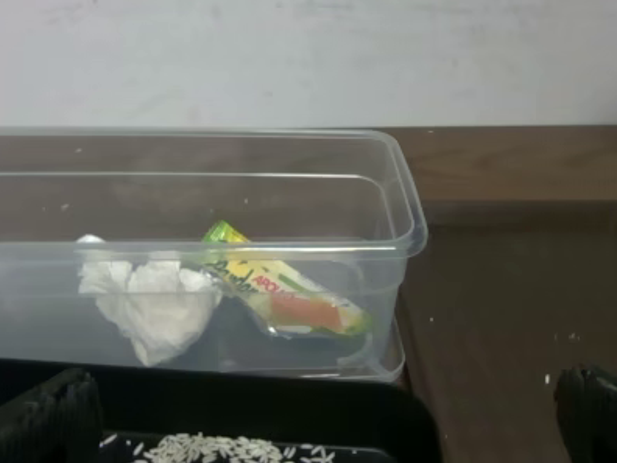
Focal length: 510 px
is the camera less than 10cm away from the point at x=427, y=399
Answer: Nope
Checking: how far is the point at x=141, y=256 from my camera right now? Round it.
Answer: Looks like 24cm.
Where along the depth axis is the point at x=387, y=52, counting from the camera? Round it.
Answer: Roughly 56cm.
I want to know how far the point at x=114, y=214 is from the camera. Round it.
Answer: Somewhere near 38cm.
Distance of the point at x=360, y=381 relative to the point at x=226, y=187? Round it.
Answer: ~18cm
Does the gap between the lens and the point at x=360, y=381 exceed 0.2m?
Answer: Yep
